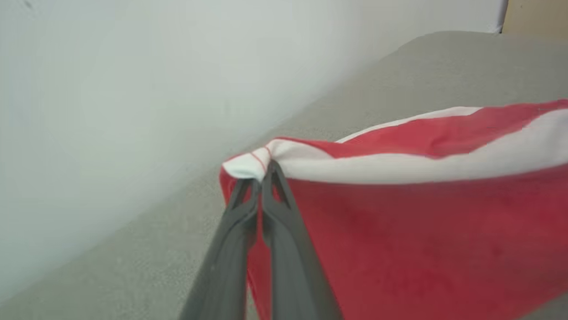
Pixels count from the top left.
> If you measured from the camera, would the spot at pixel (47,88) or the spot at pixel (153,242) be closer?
the spot at pixel (153,242)
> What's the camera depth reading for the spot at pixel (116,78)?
0.361m
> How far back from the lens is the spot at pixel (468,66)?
0.419m
